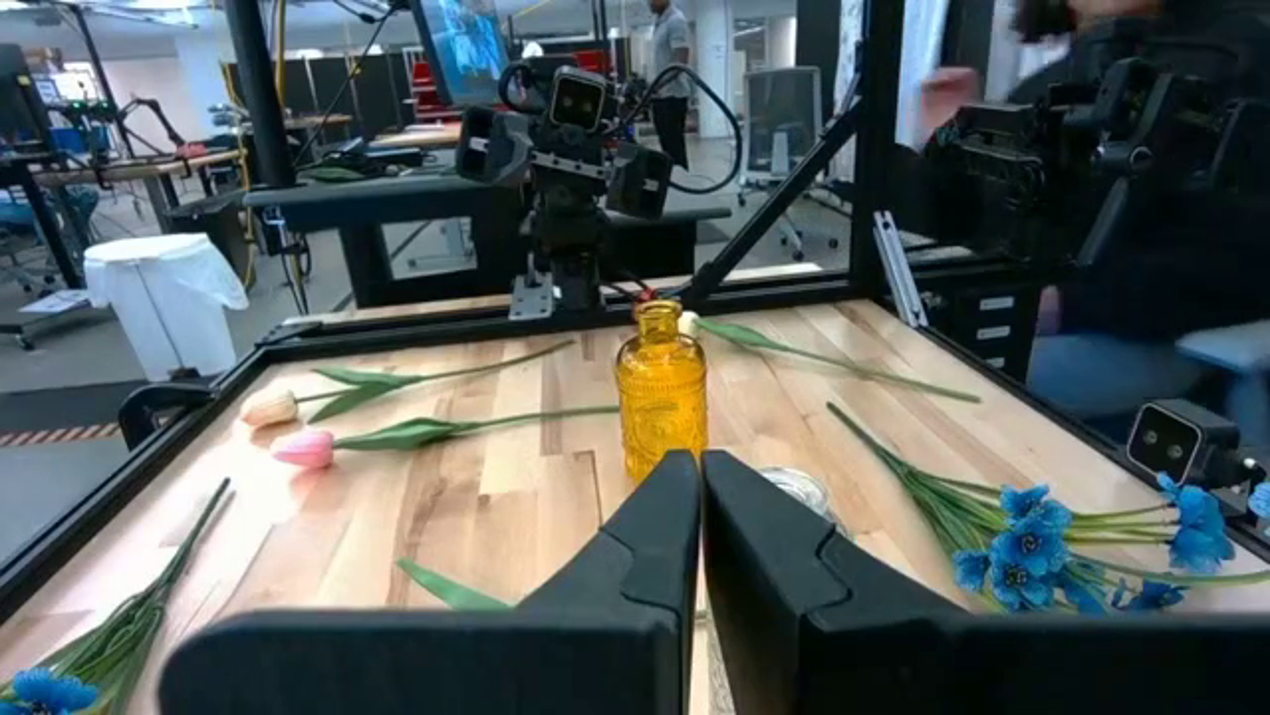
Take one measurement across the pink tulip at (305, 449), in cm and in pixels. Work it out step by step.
True span: about 4.7 cm
Endpoints: (272, 449), (332, 449)
Apparent span = 332 - 272 = 60 px
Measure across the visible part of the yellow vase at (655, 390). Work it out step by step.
True span: about 5.9 cm
Endpoints: (620, 394), (705, 385)
Apparent span = sqrt((705 - 620)^2 + (394 - 385)^2) = 85 px
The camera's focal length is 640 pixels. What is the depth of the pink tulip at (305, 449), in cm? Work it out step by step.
Depth = focal length * true span / apparent span = 640 * 4.7 / 60 = 50.1 cm
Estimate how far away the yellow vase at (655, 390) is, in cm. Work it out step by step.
Depth = focal length * true span / apparent span = 640 * 5.9 / 85 = 44.4 cm
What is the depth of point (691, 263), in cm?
111.0
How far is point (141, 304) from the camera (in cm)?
289.0
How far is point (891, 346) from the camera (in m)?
0.67
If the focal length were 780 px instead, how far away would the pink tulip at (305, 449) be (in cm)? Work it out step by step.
Depth = focal length * true span / apparent span = 780 * 4.7 / 60 = 61.1 cm
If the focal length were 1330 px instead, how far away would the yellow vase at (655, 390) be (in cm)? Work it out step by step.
Depth = focal length * true span / apparent span = 1330 * 5.9 / 85 = 92.3 cm
